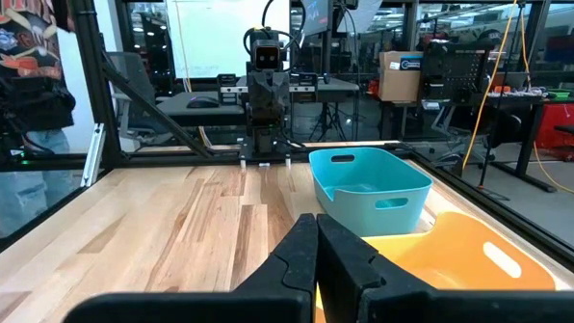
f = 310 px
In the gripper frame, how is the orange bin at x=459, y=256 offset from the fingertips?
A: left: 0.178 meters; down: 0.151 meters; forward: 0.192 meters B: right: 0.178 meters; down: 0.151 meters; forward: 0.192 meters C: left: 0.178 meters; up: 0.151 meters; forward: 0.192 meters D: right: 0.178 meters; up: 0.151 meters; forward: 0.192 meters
B: right: 0.178 meters; down: 0.151 meters; forward: 0.192 meters

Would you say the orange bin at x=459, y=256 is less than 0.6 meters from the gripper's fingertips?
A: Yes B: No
A: Yes

